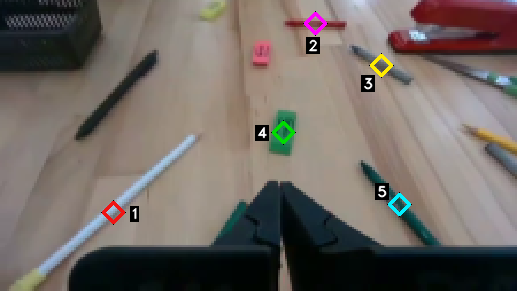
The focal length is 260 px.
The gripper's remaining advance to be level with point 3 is 23.2 cm.
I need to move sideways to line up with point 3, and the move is 14.0 cm right.
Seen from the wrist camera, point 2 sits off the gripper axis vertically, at 8.8 cm up.
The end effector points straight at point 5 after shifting 10.2 cm right and 5.9 cm down.
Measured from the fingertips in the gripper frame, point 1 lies 12.2 cm left, 6.4 cm down and 7.7 cm forward.
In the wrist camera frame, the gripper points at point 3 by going up.
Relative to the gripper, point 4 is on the right.
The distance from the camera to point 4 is 24.8 cm.
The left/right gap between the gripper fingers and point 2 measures 7.3 cm right.
